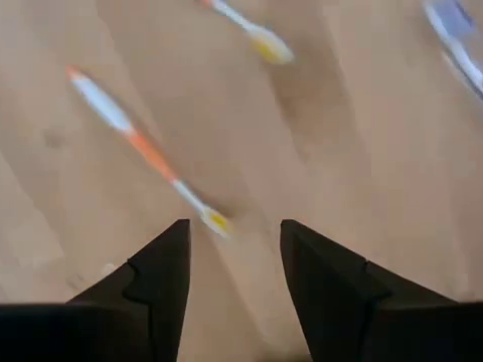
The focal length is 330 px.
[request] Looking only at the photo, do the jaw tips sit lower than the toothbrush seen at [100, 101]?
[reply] Yep
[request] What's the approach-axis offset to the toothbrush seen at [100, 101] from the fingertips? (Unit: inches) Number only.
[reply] 6.4
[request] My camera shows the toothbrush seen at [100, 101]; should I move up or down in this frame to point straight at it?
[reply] up
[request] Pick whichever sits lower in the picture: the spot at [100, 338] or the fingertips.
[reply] The spot at [100, 338]
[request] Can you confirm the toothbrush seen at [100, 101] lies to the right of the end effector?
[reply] Nope
